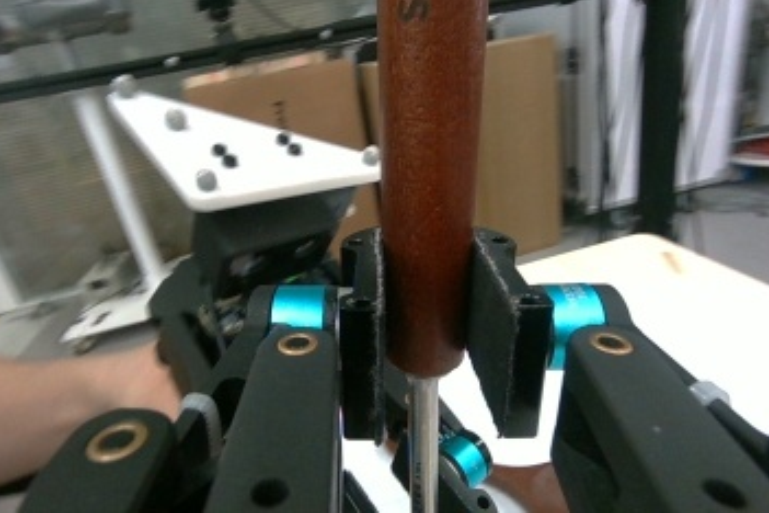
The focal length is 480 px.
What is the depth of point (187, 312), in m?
0.171
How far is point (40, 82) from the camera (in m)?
1.002
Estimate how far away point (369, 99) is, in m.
1.877
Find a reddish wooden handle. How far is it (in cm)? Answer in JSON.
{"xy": [430, 16], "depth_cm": 7.8}
